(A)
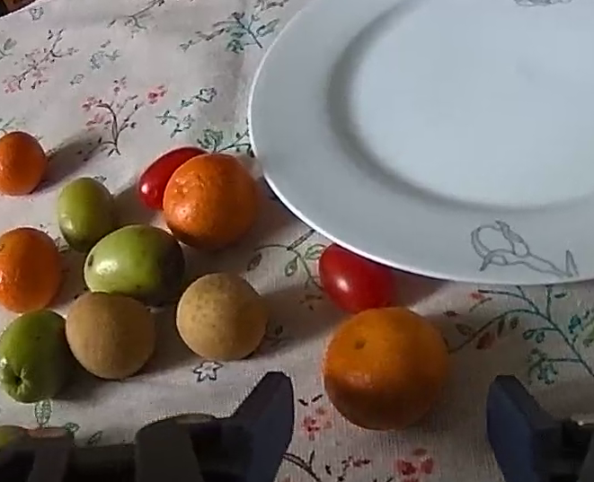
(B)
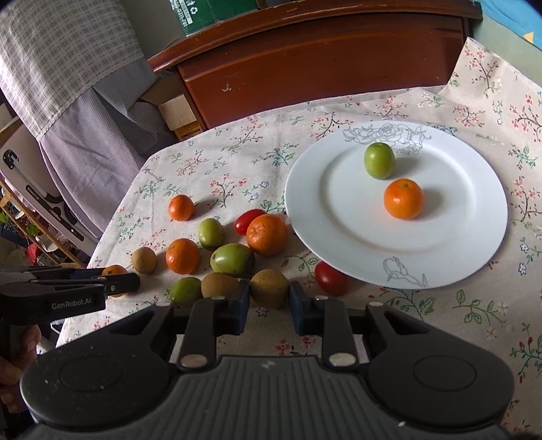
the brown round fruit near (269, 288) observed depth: 14 cm
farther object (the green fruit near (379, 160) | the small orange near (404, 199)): The green fruit
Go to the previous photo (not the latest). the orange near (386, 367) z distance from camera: 16 cm
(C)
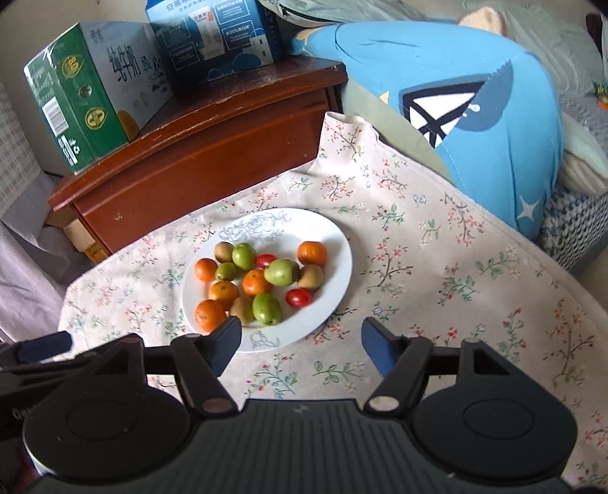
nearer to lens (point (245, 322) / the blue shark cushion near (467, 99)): The blue shark cushion near (467, 99)
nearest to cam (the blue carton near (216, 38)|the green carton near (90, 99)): The green carton
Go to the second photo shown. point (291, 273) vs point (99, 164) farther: Point (99, 164)
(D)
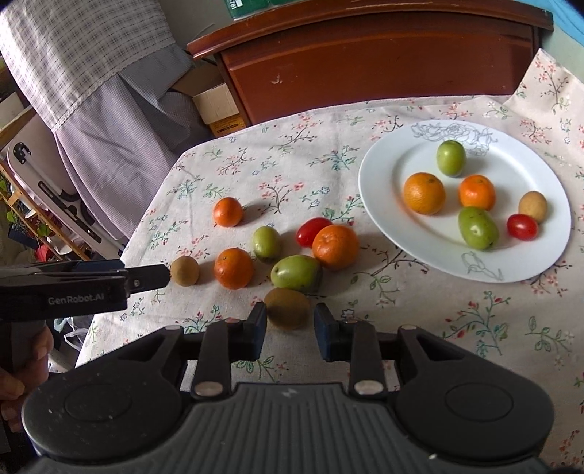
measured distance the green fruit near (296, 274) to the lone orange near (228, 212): 11 cm
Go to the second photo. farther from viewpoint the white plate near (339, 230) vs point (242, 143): Point (242, 143)
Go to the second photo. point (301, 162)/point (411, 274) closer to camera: Point (411, 274)
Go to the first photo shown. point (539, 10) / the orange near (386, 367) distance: 18 cm
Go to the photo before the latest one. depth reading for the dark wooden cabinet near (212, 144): 37 cm
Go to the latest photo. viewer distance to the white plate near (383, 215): 20 cm
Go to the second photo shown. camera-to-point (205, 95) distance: 34 cm
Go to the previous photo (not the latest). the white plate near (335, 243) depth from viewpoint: 32 cm
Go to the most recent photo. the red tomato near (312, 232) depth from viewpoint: 21 cm
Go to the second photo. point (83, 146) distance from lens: 45 cm
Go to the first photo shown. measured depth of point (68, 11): 41 cm
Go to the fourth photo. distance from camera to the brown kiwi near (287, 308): 17 cm
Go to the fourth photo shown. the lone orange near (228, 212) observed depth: 25 cm
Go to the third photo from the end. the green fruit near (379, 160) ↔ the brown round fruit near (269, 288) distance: 15 cm
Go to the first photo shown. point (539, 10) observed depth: 26 cm
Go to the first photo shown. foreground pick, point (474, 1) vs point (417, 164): Point (417, 164)
